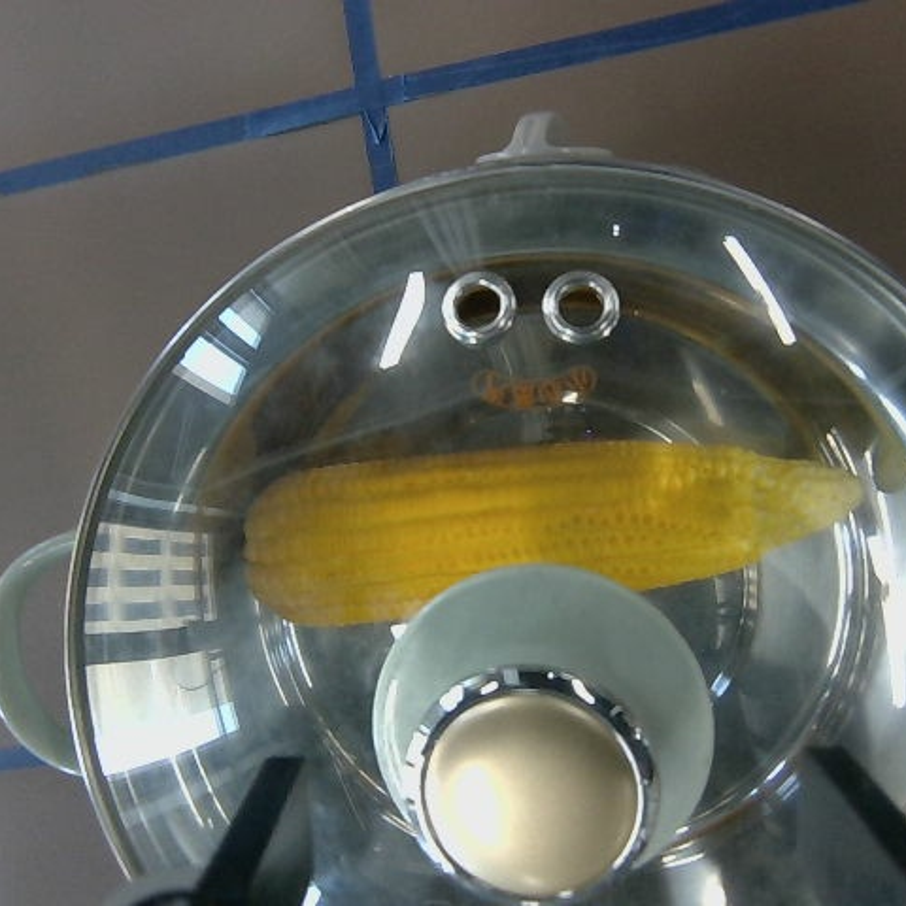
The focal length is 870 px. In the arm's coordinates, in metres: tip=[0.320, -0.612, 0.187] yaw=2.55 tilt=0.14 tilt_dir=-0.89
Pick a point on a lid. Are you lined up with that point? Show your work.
Lid: at (489, 319)
Where the gripper would land: (549, 775)
Error right in the picture ~ -0.019 m
Error up in the picture ~ 0.091 m
Picture right, in the arm's axes = (cos(yaw), sin(yaw)) = (cos(2.55), sin(2.55)) = (-0.830, 0.558)
Picture up, in the arm's axes = (-sin(yaw), cos(yaw)) = (-0.558, -0.830)
Move = error right * picture right + error up * picture up = -0.019 * (-0.830, 0.558) + 0.091 * (-0.558, -0.830) = (-0.035, -0.086) m
Target = tip + move = (0.320, -0.612) + (-0.035, -0.086) = (0.285, -0.698) m
Distance to move = sqrt((-0.035)**2 + (-0.086)**2) = 0.093 m
Lined up (within 0.02 m)? 0.093 >= 0.02, so no
